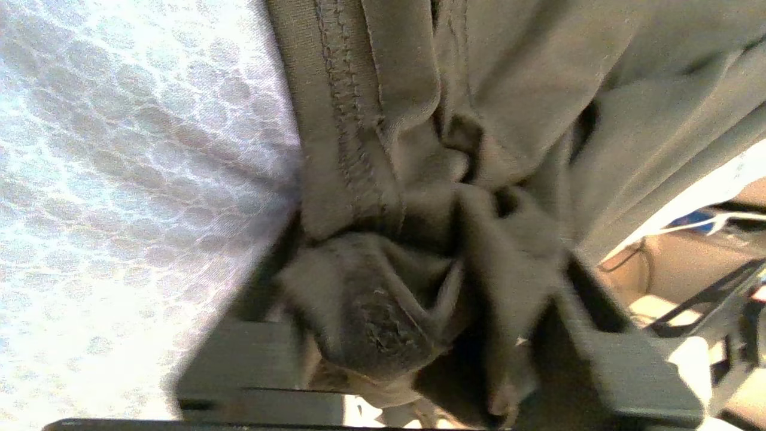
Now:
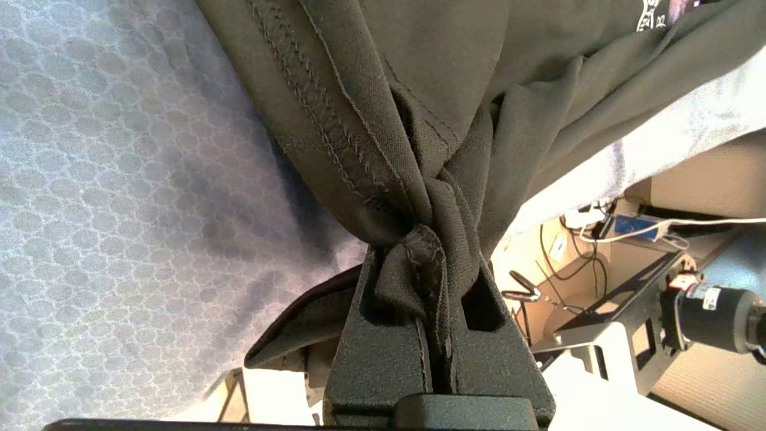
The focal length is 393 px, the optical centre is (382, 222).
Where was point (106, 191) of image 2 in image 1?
[214, 246]
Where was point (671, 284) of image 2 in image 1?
[755, 295]
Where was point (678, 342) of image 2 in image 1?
[757, 359]
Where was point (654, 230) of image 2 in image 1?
[712, 223]
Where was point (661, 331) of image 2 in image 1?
[739, 346]
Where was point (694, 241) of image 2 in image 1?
[756, 236]
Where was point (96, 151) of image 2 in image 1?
[205, 198]
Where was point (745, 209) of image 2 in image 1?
out of view
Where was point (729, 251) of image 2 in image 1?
out of view
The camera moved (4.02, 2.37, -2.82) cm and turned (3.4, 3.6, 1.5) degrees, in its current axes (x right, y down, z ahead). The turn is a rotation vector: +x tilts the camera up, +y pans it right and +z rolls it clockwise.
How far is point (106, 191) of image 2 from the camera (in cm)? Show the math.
Same point in image 1: (214, 246)
Lens distortion: small
Without the rotation = (214, 246) rotated by (-3.4, -3.6, -1.5) degrees = (184, 275)
Shift in y = 275 - 191 = 84 px
Pixels from centre = 275 - 222 = 53 px
Depth = (focal length * move down - pixels from centre * move ahead) / shift = (393 * 2.37 - 53 * (-2.82)) / 84 = (931.41 - (-149.46)) / 84 = 1080.87 / 84 = 12.9 cm
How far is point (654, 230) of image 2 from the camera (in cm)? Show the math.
Same point in image 1: (712, 223)
Lens distortion: small
Without the rotation = (712, 223) rotated by (-3.4, -3.6, -1.5) degrees = (673, 238)
Shift in x = 673 - 654 = 19 px
Pixels from centre = 673 - 382 = 291 px
Depth = (focal length * move right - pixels from centre * move ahead) / shift = (393 * 4.02 - 291 * (-2.82)) / 19 = (1579.86 - (-820.62)) / 19 = 2400.48 / 19 = 126.3 cm
